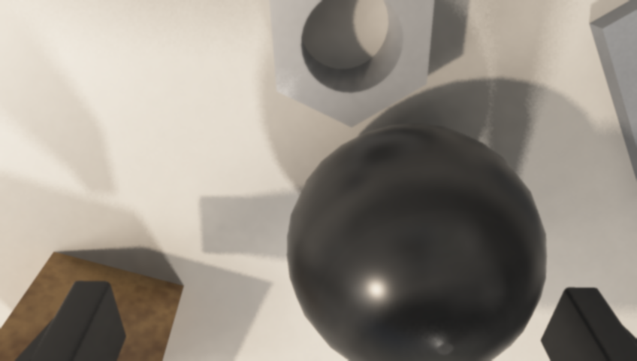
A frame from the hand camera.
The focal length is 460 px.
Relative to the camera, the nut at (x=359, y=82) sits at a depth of 10.4 centimeters.
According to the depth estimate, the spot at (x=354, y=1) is 10.6 centimeters from the camera.
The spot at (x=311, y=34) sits 10.9 centimeters from the camera.
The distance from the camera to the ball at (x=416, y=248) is 7.9 centimeters.
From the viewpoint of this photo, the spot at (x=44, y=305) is 12.2 centimeters away.
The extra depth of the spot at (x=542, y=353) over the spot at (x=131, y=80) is 5.9 centimeters.
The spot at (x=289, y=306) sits 15.4 centimeters from the camera.
